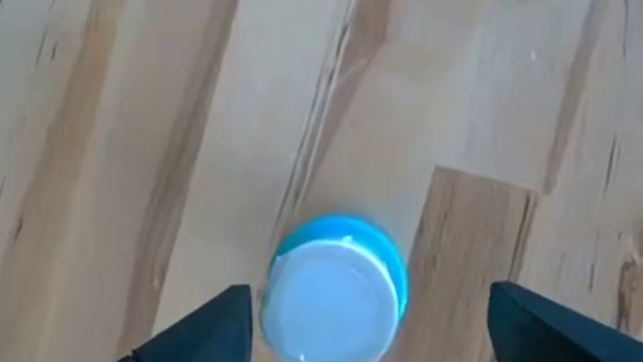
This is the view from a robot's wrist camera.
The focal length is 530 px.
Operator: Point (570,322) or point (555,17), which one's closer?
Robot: point (570,322)
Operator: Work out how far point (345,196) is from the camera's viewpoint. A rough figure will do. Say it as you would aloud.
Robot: one hundred ninety-eight millimetres
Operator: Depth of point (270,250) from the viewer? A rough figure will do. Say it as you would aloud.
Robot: two hundred millimetres
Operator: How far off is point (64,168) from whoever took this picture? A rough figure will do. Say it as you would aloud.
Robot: two hundred nine millimetres
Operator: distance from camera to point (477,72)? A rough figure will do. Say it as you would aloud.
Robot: one hundred ninety-five millimetres
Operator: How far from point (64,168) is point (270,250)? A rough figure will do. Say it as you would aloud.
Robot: eighty-eight millimetres
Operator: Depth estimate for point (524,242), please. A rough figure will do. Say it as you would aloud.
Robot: one hundred ninety-one millimetres
